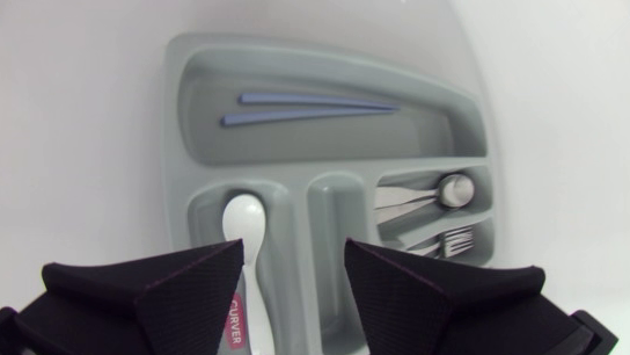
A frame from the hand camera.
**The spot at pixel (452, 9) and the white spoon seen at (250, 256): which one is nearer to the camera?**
the white spoon seen at (250, 256)

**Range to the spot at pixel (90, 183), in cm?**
11.4 cm

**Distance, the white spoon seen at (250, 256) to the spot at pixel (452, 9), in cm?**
68.9 cm

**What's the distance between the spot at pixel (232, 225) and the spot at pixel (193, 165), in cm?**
4.5 cm

